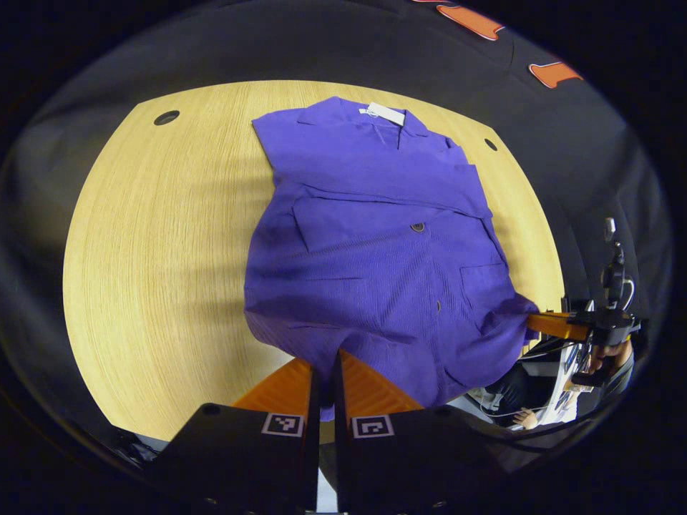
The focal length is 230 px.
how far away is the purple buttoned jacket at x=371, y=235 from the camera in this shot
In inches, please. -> 11.6 in.
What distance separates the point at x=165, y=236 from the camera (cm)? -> 22.8 cm.
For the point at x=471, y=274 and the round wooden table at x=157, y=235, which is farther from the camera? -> The point at x=471, y=274.
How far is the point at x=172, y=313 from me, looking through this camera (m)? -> 0.206 m.
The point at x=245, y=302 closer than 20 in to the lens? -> Yes.
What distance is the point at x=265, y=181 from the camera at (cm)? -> 29.1 cm.
